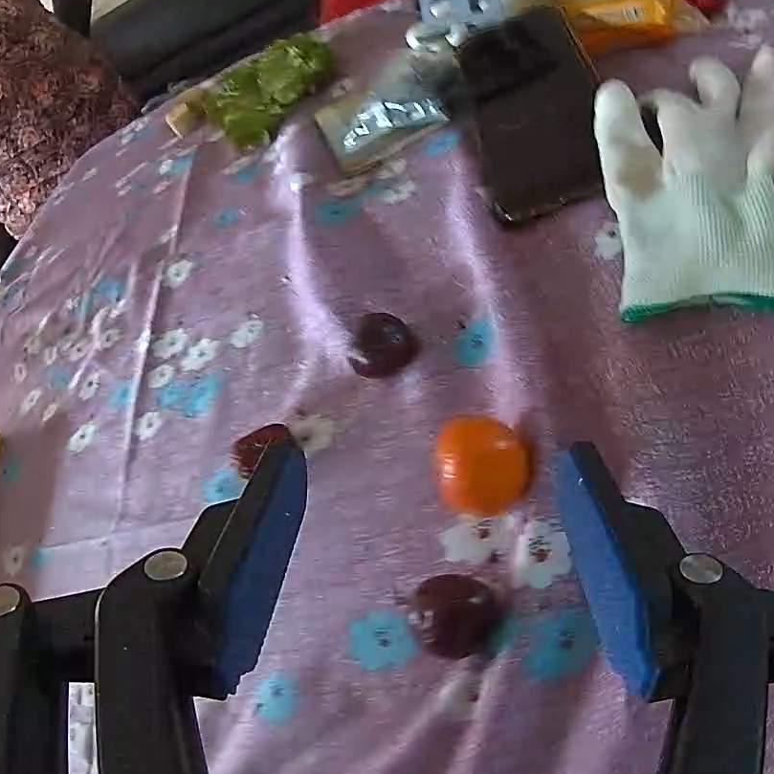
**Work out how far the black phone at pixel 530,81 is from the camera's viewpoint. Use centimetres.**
About 32.0 cm.

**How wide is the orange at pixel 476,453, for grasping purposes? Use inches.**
About 1.2 in.

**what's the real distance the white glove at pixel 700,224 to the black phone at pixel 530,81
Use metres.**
About 0.159 m.

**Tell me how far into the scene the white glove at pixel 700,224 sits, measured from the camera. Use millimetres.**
About 202 mm.

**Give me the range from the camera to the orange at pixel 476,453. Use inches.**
About 7.4 in.

